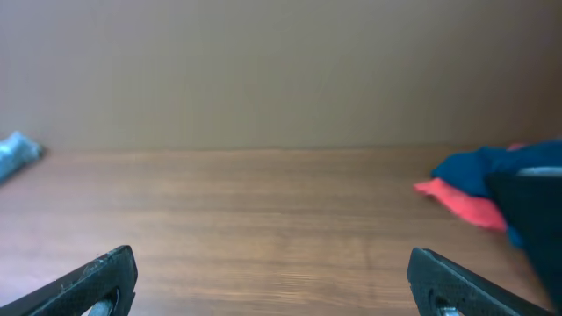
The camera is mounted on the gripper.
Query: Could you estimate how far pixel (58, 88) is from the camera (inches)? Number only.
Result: 23.7
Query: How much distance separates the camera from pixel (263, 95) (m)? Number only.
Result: 0.572
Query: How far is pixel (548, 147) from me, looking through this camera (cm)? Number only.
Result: 43.0
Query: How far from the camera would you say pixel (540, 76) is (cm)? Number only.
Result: 51.4
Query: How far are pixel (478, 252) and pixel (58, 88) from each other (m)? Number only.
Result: 0.798
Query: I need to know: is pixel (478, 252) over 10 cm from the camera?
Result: Yes.
